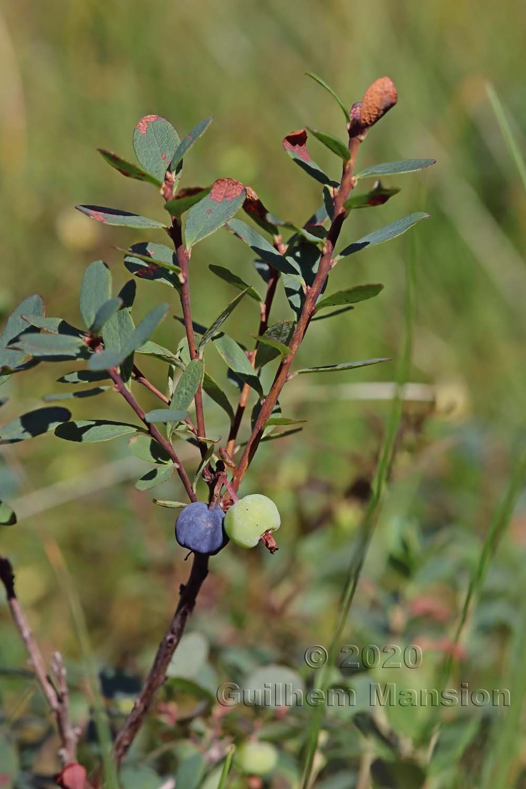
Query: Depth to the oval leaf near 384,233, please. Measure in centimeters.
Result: Roughly 19 cm.
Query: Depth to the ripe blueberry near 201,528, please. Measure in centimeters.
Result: Roughly 19 cm.
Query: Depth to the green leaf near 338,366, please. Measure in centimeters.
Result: Roughly 19 cm.
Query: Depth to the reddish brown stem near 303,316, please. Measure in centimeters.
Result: Roughly 19 cm.
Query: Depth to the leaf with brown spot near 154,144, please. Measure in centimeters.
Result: Roughly 19 cm.
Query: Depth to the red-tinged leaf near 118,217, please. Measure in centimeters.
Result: Roughly 18 cm.
